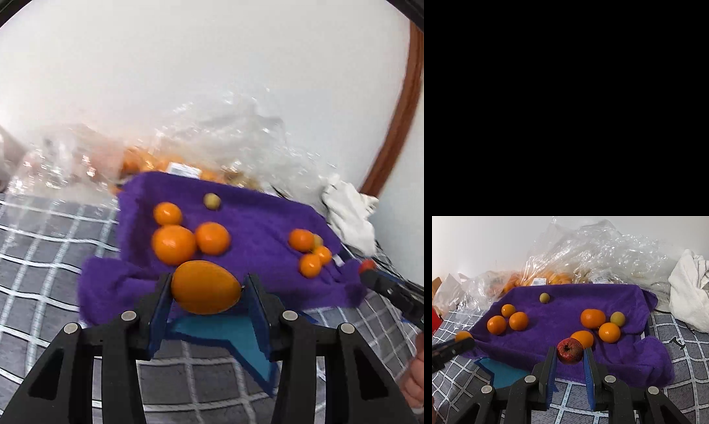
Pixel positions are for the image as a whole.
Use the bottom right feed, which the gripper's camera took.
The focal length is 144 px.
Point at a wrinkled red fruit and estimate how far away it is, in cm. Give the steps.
Location: (570, 350)
Edge pixels: (569, 337), (571, 364)
Size in pixels = √((571 - 569)² + (364 - 337)²) = 27 px
Physical size ≈ 2.2 cm
Distance = focal length × physical size / size in pixels = 144 × 2.2 / 27 = 11.7 cm
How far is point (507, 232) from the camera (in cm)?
41.3
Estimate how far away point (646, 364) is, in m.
0.138
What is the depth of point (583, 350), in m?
0.117
